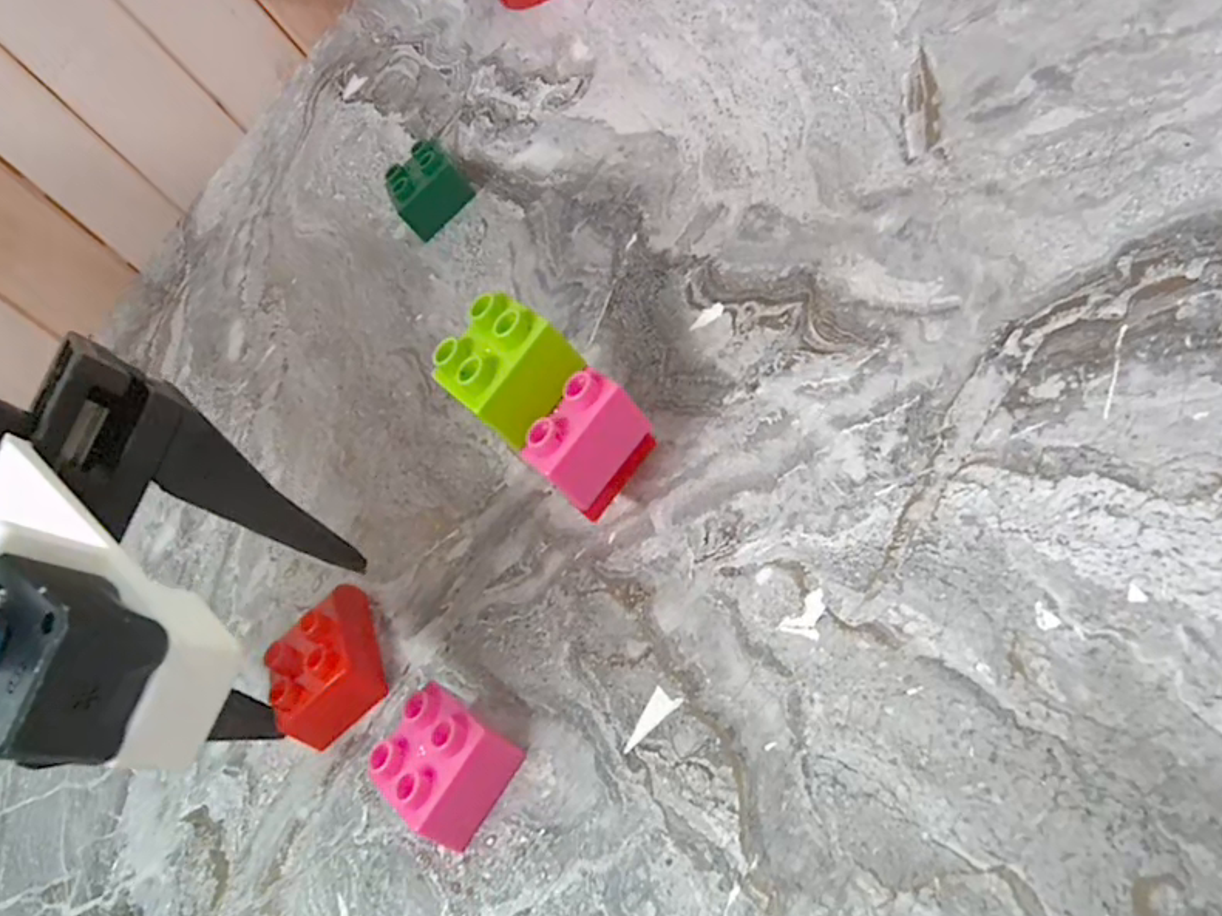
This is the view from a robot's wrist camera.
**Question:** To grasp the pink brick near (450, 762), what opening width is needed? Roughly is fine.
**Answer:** 36 mm

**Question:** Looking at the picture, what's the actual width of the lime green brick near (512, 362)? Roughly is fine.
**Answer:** 35 mm

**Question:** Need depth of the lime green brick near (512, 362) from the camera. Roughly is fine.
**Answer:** 295 mm

